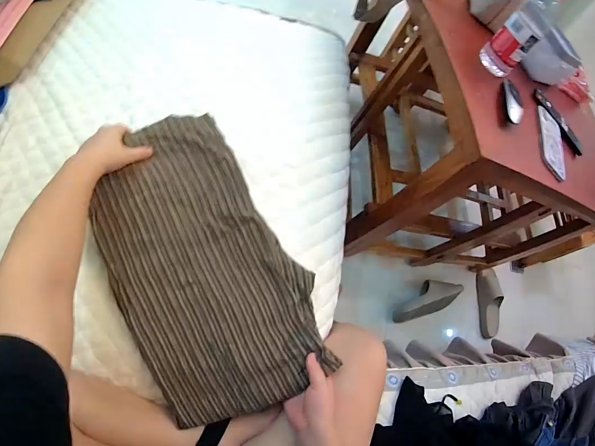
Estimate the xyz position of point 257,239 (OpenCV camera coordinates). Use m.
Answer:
(-0.058, 0.024, 0.504)

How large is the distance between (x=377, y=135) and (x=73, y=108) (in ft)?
2.396

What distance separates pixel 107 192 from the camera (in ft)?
1.432

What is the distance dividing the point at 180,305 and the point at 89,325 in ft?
0.487

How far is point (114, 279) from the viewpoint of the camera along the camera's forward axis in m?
0.427

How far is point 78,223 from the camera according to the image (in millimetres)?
302

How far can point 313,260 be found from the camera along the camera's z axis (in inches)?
22.07

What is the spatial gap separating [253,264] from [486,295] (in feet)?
3.451

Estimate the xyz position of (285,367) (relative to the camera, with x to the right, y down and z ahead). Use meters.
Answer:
(-0.010, 0.205, 0.458)

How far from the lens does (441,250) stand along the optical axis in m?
1.064

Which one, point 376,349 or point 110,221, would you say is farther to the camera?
point 376,349

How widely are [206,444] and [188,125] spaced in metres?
0.520

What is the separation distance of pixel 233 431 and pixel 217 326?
186 mm

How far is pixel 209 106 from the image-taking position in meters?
0.566

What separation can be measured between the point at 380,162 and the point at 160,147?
1.887 ft

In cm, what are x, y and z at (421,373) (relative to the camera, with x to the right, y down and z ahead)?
(26.0, 29.0, 60.5)

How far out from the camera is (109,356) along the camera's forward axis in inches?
16.95

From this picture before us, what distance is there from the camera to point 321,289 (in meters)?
0.556

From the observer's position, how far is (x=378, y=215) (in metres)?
0.781
